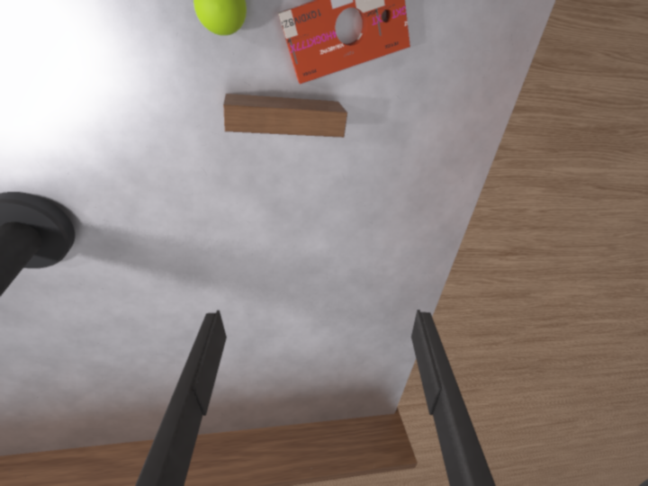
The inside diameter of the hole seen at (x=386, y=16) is 1.1 cm.
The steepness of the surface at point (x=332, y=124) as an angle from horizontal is 0°.
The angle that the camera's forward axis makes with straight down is 36°.
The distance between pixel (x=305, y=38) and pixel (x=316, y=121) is 7.4 cm.
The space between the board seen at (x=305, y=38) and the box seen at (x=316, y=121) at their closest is 1.7 cm.
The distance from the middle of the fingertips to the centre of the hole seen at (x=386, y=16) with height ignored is 14.1 cm.
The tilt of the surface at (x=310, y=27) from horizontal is 0°.
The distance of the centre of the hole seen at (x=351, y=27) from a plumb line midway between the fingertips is 11.2 cm.
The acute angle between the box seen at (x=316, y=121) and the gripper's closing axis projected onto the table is 6°.
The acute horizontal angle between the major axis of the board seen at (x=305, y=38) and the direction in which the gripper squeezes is 15°.
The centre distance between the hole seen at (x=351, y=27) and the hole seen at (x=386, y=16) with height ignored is 3.4 cm.
